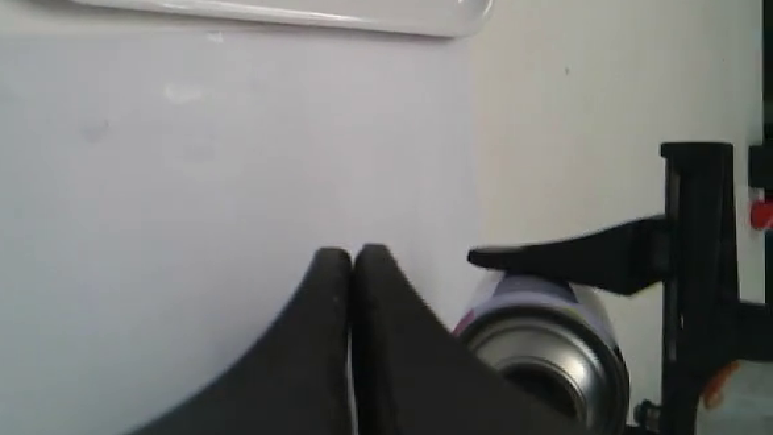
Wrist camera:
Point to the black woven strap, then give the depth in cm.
black woven strap not found

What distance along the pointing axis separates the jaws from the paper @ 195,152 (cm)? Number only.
16.0

